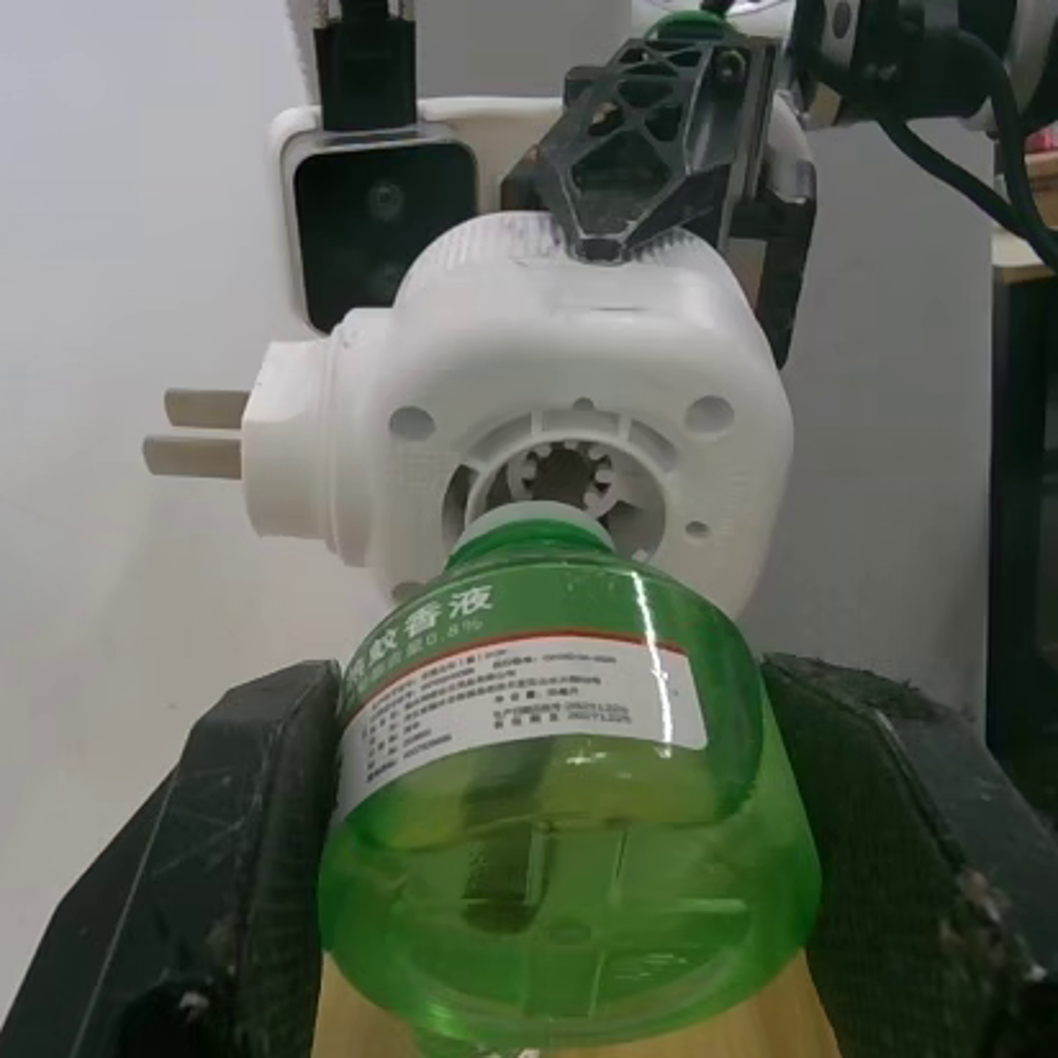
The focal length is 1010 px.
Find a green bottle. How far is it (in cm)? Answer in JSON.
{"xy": [573, 853], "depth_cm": 7.5}
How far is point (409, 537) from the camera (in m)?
0.130
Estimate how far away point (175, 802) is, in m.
0.070
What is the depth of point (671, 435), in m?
0.120
